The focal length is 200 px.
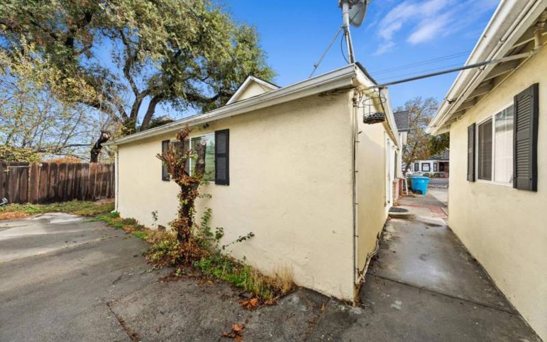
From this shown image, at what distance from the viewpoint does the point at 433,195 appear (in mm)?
12312

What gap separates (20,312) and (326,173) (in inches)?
162

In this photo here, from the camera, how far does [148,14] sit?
8.99m

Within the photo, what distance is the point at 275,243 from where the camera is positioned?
10.2ft

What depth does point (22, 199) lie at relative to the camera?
848 cm

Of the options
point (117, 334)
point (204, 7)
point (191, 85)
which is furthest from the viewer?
point (191, 85)

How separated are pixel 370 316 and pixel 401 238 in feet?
9.99

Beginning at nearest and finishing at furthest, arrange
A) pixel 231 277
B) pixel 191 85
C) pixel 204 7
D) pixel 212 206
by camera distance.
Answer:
pixel 231 277
pixel 212 206
pixel 204 7
pixel 191 85

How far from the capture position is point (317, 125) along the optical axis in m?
2.66

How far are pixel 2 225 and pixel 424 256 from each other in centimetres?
1130

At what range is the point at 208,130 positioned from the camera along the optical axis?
423 centimetres

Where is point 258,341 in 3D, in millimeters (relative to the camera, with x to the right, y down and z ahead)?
(-145, 1688, 2016)

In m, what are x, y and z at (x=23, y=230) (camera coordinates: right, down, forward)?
(-7.12, 1.69, 5.81)

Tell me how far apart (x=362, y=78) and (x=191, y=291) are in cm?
364

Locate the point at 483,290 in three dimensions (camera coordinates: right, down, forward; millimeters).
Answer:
(2770, 1577, 2693)

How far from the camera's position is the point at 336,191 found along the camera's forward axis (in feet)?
8.26

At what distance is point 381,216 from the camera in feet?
16.4

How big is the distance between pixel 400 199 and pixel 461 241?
22.5ft

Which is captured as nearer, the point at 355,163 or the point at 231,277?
the point at 355,163

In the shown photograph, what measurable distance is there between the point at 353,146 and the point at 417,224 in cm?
499

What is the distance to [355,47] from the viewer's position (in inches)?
145

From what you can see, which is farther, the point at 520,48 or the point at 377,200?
the point at 377,200

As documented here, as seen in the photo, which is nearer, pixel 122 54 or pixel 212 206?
pixel 212 206
